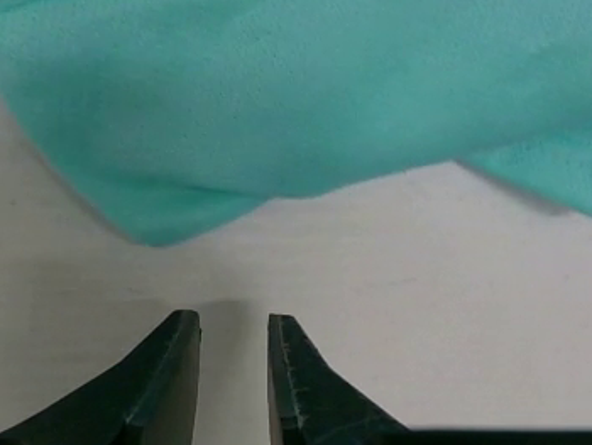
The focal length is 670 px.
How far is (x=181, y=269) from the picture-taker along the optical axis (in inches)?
6.16

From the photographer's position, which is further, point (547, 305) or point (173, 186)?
point (547, 305)

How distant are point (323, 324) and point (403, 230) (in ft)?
0.10

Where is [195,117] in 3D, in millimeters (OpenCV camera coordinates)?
(-21, -22, 140)

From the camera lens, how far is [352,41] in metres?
0.14

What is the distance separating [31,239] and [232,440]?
78 millimetres

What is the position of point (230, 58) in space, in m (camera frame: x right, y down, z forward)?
(-0.014, -0.034, 0.137)

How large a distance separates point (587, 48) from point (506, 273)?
0.06 meters

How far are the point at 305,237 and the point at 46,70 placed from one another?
70 mm

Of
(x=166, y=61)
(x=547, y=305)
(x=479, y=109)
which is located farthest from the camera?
(x=547, y=305)

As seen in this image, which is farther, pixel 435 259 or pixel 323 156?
pixel 435 259

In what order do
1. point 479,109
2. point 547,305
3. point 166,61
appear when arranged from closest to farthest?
1. point 166,61
2. point 479,109
3. point 547,305

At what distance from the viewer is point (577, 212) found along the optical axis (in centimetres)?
18.6

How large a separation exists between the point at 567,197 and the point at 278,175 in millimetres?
79

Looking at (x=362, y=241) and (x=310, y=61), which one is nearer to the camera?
(x=310, y=61)

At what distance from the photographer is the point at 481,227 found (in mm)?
178

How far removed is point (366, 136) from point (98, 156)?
0.06 metres

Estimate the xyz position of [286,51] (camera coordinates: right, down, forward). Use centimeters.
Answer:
(-0.2, -3.5, 13.9)

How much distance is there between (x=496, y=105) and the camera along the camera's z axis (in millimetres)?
159

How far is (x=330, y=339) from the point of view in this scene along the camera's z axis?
4.87 inches

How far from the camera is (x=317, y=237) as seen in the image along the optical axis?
0.540 feet

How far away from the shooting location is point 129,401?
0.09 m

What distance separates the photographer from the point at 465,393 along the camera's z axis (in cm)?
19.8
